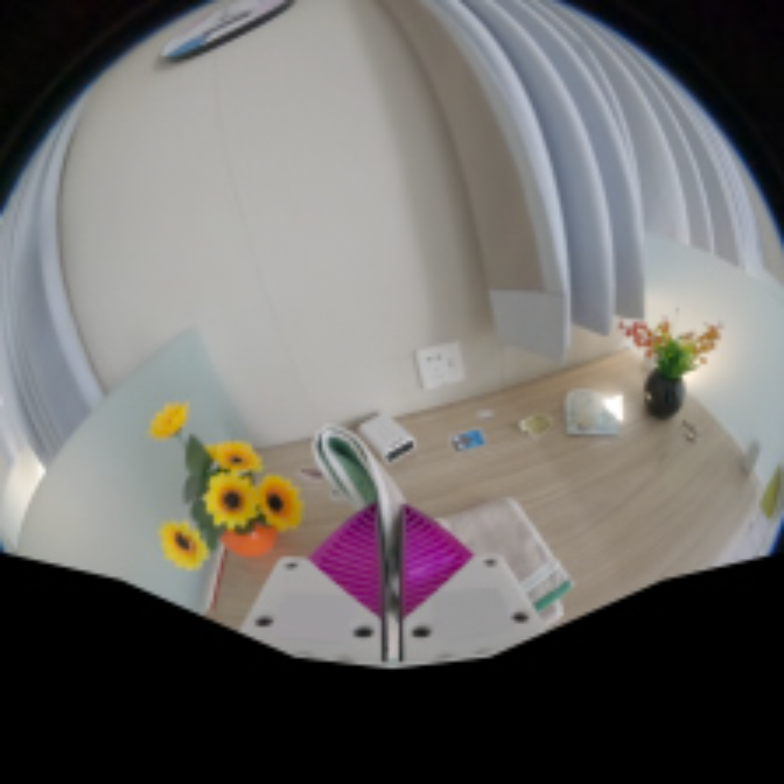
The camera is 38.2cm above the tabletop.
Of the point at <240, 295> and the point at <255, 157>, the point at <255, 157> is higher.
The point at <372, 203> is 42.2cm above the tabletop.
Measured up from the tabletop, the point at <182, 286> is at 40.2cm.
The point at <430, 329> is 17.3cm above the tabletop.
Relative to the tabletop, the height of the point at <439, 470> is 0.0cm.
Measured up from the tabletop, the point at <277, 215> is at 44.9cm.
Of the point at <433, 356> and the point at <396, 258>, the point at <433, 356> is lower.
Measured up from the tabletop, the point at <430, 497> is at 0.0cm.
